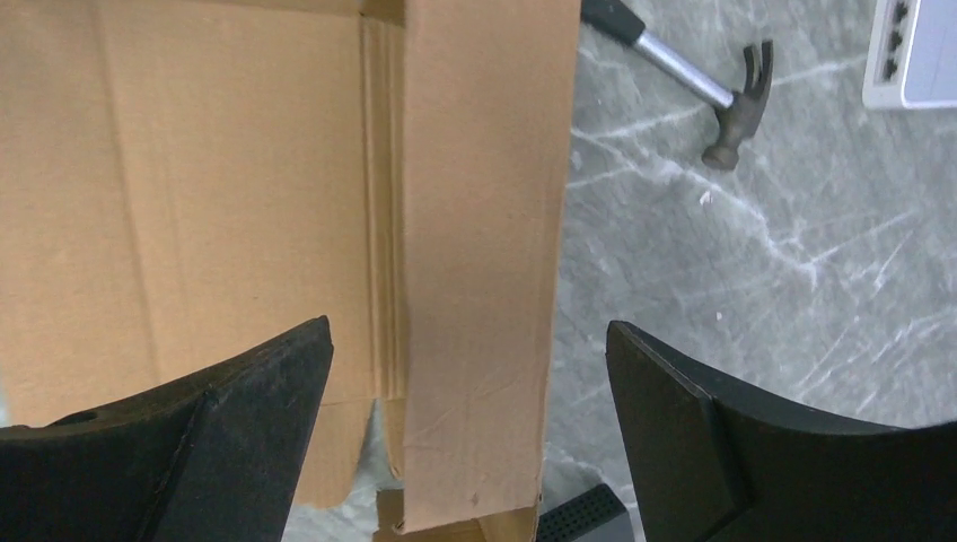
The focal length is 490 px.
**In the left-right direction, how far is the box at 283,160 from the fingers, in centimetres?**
left: 7.9

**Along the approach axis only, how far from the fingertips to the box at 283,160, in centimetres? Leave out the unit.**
8.3

